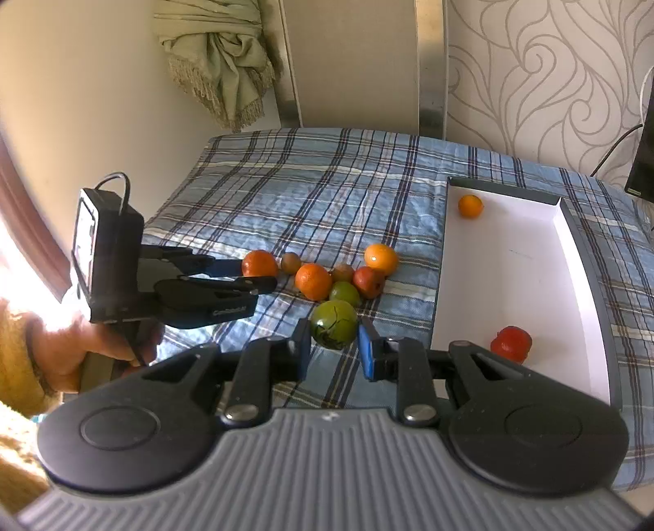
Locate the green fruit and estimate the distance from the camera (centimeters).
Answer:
[333, 329], 13.8 centimeters

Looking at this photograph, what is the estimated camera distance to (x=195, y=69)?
481mm

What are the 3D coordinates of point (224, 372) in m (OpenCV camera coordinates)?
(-0.031, 0.035, 0.078)

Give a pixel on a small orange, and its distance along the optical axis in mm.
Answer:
(471, 205), 360 mm

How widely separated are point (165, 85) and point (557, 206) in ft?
2.510

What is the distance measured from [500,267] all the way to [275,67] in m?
0.630

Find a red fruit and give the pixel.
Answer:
(511, 343)

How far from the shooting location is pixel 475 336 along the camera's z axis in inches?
9.73

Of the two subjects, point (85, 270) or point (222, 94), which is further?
point (222, 94)

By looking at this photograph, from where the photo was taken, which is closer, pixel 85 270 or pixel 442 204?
pixel 85 270

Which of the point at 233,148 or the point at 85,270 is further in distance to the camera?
the point at 233,148

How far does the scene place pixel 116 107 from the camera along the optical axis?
441mm

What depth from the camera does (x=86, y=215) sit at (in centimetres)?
15.4

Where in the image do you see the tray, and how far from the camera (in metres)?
[585, 262], 0.252 metres

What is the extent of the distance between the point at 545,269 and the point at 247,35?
2.229 ft

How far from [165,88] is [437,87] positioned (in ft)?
1.887

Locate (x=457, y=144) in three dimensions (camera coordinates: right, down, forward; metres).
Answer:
(0.227, -0.193, 0.494)

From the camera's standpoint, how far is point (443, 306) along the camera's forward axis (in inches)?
10.89

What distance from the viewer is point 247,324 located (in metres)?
0.284

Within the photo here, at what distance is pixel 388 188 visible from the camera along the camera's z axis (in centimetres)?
44.7

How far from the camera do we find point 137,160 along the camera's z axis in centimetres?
52.3
